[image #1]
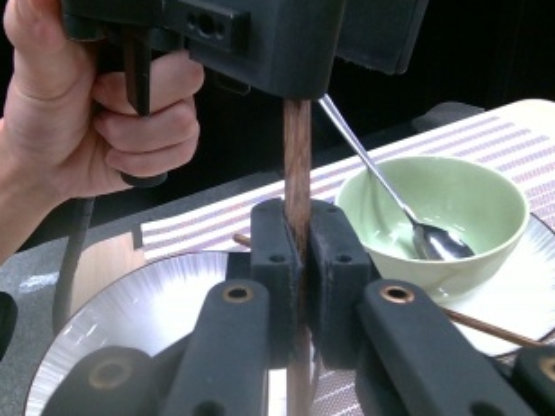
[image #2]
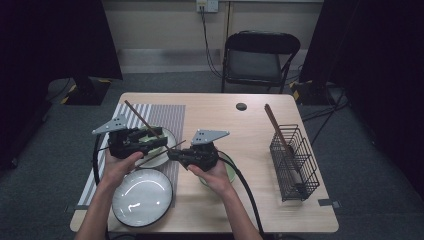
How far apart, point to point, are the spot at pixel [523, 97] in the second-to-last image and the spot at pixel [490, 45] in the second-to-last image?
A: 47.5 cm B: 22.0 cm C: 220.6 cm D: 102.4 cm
B: 22.0 cm
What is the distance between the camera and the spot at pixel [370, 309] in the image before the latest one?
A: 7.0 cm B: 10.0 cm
A: 7.0 cm
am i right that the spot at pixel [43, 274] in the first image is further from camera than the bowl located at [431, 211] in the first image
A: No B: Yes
B: Yes
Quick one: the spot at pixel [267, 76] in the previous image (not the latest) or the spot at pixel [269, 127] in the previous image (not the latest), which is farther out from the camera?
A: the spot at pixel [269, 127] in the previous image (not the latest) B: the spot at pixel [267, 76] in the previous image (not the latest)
A: the spot at pixel [269, 127] in the previous image (not the latest)
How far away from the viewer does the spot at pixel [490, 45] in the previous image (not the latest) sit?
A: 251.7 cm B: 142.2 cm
B: 142.2 cm
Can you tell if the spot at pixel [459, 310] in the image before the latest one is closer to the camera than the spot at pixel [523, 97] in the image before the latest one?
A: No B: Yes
B: Yes
